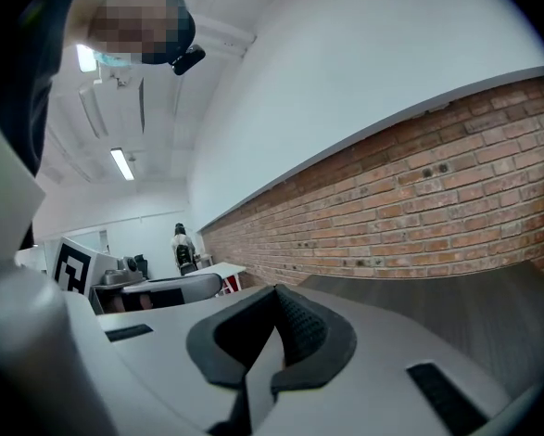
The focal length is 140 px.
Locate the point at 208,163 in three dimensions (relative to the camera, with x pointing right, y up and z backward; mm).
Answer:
(-918, 770, -1838)

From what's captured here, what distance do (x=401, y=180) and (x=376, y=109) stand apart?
29.0 cm

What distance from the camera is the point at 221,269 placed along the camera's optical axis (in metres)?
1.618

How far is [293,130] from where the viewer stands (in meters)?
0.645

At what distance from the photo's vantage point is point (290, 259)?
1031 mm

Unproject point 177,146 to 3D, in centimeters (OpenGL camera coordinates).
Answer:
(-191.9, 143.5, -235.0)

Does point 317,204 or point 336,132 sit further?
point 317,204

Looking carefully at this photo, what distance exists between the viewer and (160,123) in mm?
1671

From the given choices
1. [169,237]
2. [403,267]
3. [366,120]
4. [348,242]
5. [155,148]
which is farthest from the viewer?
[169,237]

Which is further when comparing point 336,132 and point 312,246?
point 312,246

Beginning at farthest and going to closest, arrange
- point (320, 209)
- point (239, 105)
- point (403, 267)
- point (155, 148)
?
point (155, 148)
point (239, 105)
point (320, 209)
point (403, 267)

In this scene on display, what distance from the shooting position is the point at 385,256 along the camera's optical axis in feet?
1.702

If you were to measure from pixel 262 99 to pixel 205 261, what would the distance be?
3.346m

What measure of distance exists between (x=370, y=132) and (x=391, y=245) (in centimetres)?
48.6

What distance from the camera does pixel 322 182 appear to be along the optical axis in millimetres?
727

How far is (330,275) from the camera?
777mm

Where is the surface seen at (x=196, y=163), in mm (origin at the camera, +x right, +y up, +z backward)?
(-1449, 1035, -2424)

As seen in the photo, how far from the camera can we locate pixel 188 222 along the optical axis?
3.514 m

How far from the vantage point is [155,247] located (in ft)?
9.515

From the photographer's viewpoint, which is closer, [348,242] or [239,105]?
[348,242]

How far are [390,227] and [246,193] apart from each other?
3.237 feet

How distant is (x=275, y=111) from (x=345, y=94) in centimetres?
42.8
